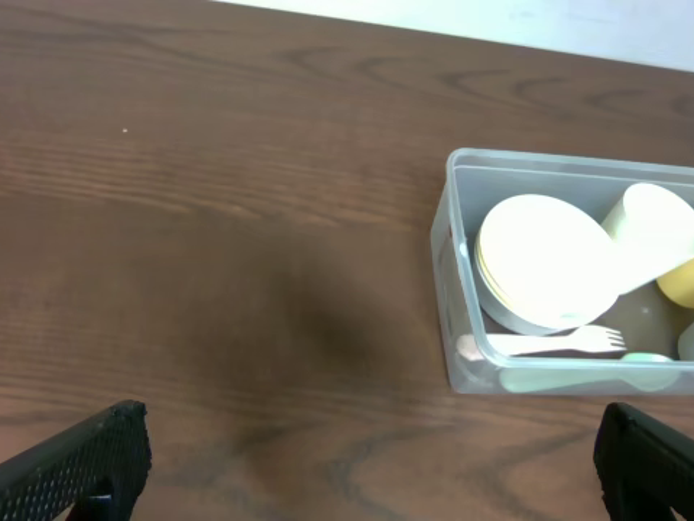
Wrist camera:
Is the white plastic fork still farther away than 100 millimetres along the line the tool tip is pointing?
Yes
What's the spacing between the jaw tips and the container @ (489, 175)? Tell me briefly.
Estimated at 333 millimetres.
